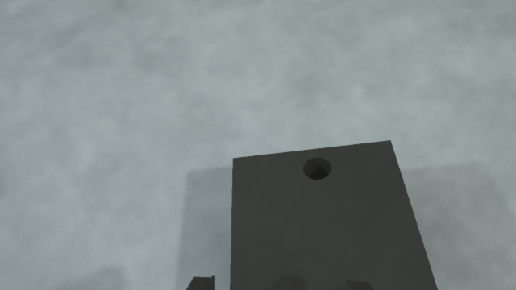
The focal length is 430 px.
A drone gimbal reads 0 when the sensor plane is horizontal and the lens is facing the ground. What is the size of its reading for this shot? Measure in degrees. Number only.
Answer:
43
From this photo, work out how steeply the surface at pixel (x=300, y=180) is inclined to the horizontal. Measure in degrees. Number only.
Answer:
0
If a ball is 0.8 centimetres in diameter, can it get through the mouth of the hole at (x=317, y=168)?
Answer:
Yep
